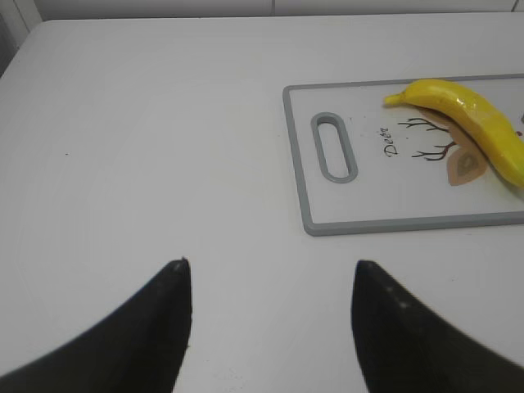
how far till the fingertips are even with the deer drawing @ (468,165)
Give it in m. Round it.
0.32 m.
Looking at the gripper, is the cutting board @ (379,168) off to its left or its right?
Right.
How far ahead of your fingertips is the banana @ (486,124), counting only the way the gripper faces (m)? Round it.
0.33 m.
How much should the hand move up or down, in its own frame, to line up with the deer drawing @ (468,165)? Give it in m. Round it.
Down: 0.06 m.
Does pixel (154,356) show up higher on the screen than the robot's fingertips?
No.
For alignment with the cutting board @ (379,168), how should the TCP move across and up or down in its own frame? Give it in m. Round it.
Right: 0.12 m; down: 0.06 m.
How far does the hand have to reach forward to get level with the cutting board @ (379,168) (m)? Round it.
0.32 m.
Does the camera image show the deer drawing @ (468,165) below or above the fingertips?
Above.
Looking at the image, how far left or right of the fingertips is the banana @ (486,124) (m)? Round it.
Right: 0.24 m.
